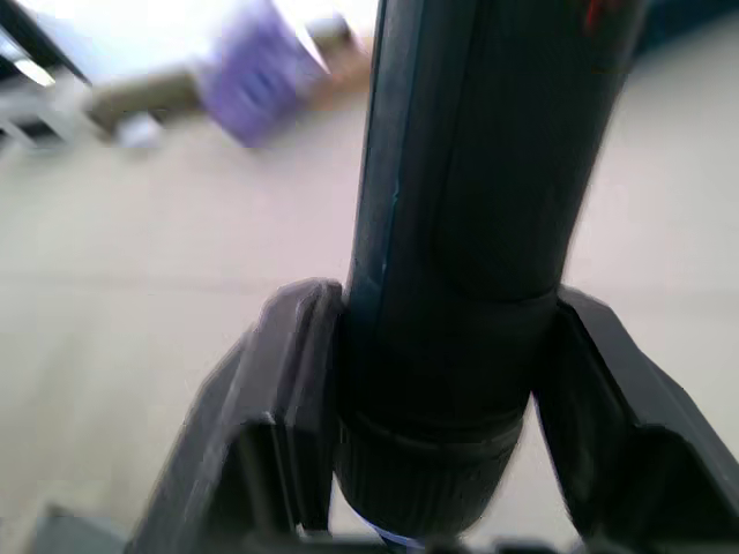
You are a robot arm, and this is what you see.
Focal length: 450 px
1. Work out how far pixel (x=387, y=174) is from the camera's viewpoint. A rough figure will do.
About 6 centimeters.
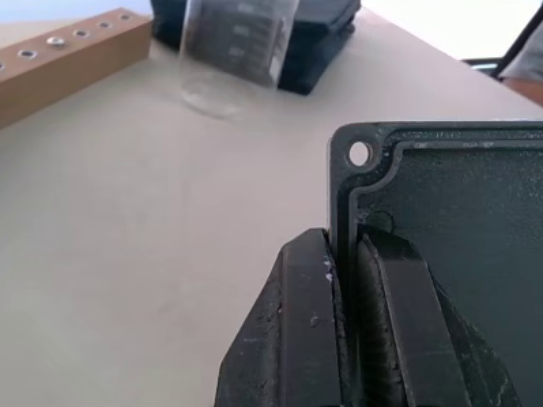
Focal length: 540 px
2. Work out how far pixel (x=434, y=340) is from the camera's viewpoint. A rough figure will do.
About 6 centimeters.
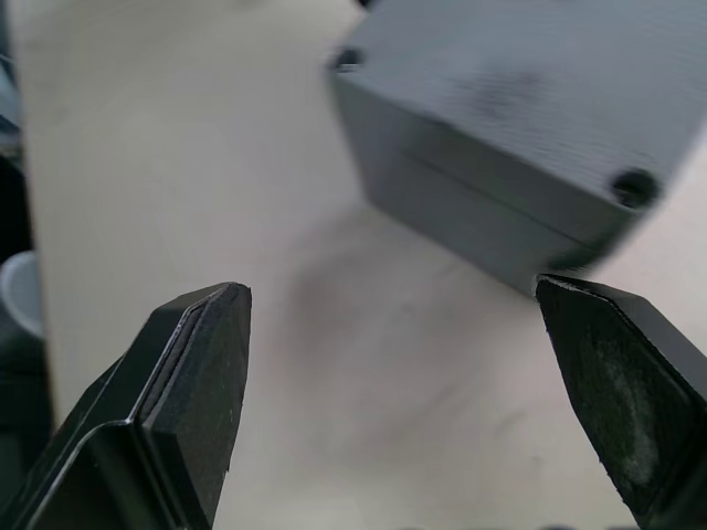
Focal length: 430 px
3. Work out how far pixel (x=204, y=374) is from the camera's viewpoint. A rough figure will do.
About 7 centimeters.
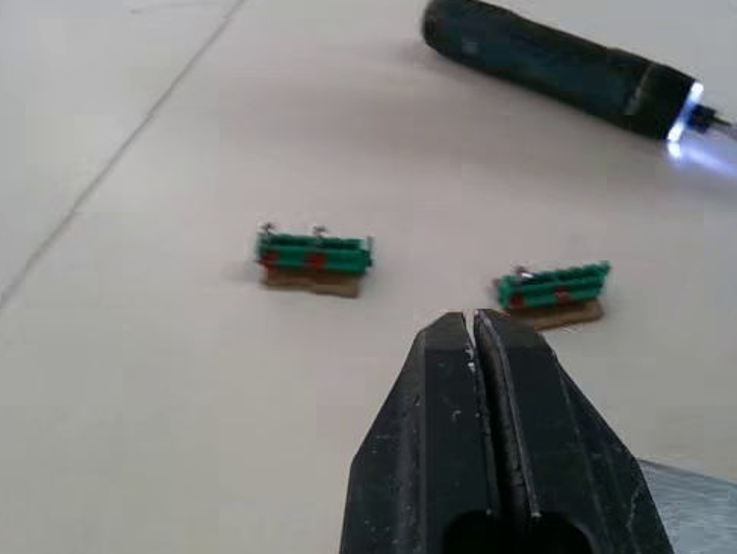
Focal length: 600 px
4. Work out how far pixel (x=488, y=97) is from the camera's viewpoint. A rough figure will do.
About 37 centimeters.
